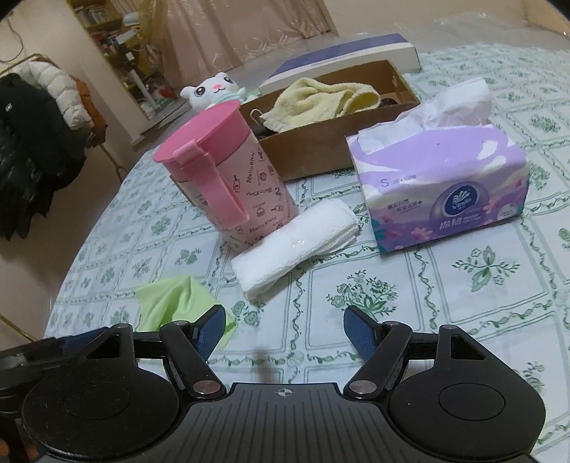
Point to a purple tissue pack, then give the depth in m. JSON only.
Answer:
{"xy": [442, 192], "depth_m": 0.150}

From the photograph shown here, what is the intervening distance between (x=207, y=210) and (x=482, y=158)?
22.7 centimetres

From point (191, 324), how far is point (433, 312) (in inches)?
5.83

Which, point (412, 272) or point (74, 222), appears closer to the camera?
point (412, 272)

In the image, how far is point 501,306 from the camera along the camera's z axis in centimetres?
12.9

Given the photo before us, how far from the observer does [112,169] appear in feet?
4.554

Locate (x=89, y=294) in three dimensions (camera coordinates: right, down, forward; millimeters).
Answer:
(-354, 89, 381)

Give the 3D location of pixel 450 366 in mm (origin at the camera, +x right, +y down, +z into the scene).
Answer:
(50, 36, 63)

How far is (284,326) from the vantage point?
202mm

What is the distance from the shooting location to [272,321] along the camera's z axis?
21.0cm

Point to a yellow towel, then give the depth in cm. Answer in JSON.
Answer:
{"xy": [321, 101], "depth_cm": 34.9}

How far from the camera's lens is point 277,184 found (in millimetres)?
252

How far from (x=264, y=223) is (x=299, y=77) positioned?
420 mm

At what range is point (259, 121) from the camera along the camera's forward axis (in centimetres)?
47.1

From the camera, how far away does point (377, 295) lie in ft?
0.600

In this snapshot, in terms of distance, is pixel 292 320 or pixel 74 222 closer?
pixel 292 320

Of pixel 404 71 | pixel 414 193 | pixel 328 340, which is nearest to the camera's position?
pixel 414 193

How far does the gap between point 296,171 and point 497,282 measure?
24.2cm

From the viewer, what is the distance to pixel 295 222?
0.240 metres

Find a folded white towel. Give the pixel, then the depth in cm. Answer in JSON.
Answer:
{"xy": [295, 249], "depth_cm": 21.9}
